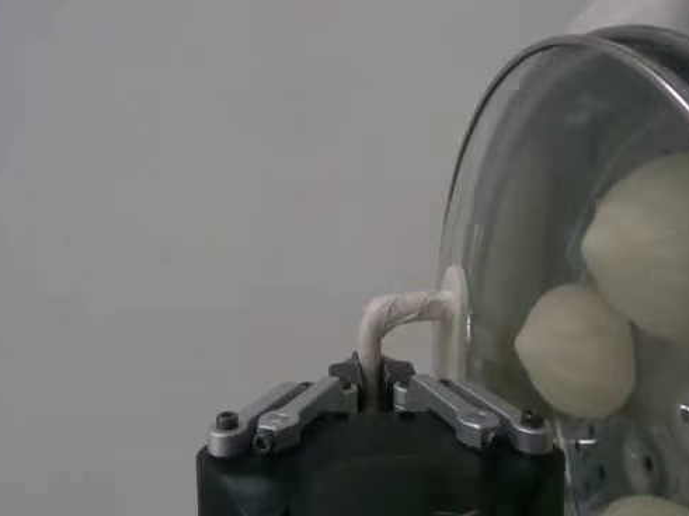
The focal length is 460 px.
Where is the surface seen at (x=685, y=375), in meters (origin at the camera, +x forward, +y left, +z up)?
(0.203, -0.151, -0.052)

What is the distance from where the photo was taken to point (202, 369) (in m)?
0.472

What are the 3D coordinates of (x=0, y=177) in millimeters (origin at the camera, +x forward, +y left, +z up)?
(441, 334, 78)

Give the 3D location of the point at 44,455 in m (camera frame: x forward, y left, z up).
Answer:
(0.463, 0.307, -0.201)

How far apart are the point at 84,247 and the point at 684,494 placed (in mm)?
492

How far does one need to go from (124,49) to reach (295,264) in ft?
0.880

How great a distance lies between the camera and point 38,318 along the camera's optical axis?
17.79 inches

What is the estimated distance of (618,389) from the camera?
0.761 feet

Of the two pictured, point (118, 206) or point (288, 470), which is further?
point (118, 206)

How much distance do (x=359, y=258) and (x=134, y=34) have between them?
0.313m

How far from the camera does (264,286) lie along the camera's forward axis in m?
0.470

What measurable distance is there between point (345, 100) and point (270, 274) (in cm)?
19.1

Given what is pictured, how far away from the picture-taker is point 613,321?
24.0cm

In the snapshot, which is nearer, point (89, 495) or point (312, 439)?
point (312, 439)

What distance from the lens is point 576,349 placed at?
23.9 centimetres

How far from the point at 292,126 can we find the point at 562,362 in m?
0.333

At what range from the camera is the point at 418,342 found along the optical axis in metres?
0.470

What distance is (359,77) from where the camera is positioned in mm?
465

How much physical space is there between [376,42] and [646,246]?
37.4cm

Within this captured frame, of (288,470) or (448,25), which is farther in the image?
(448,25)

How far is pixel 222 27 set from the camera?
1.488 feet
